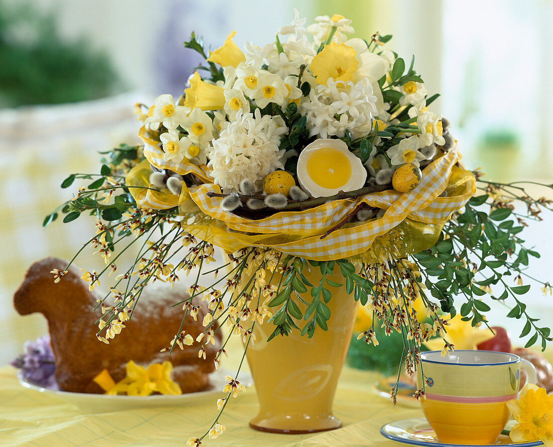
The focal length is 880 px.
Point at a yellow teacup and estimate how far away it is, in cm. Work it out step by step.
Pixel: (470, 393)
Edges: (425, 413), (532, 365)
Apparent size = sqrt((532 - 425)^2 + (413 - 365)^2) = 117 px
Actual size: about 9.8 cm
Depth = focal length * actual size / apparent size = 880 * 9.8 / 117 = 73.7 cm
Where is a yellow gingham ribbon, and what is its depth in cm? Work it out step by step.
Pixel: (322, 218)
Edges: (140, 204), (466, 202)
Apparent size = sqrt((466 - 140)^2 + (204 - 202)^2) = 326 px
Actual size: about 27.6 cm
Depth = focal length * actual size / apparent size = 880 * 27.6 / 326 = 74.5 cm
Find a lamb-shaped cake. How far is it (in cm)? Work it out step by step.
Pixel: (125, 345)
Edges: (14, 301), (213, 360)
Apparent size = sqrt((213 - 14)^2 + (360 - 301)^2) = 208 px
Actual size: about 21.2 cm
Depth = focal length * actual size / apparent size = 880 * 21.2 / 208 = 89.7 cm
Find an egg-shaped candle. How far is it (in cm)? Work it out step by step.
Pixel: (330, 169)
Edges: (297, 163), (366, 174)
Apparent size = sqrt((366 - 297)^2 + (174 - 163)^2) = 70 px
Actual size: about 5.9 cm
Depth = focal length * actual size / apparent size = 880 * 5.9 / 70 = 74.2 cm
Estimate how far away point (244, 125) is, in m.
0.742
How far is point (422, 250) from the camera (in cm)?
77.1
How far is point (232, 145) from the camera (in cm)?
73.1
